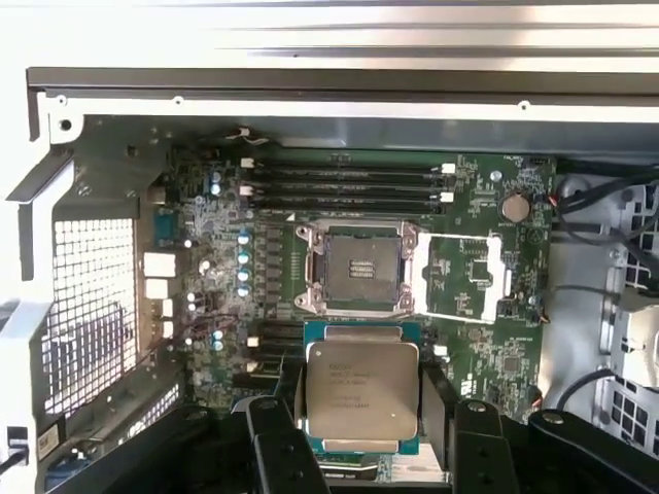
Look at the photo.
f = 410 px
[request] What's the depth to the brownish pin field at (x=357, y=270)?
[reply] About 31.7cm.
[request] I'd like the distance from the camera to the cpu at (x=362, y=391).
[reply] Approximately 15.5cm.
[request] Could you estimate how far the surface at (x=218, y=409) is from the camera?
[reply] 33.9cm, roughly.
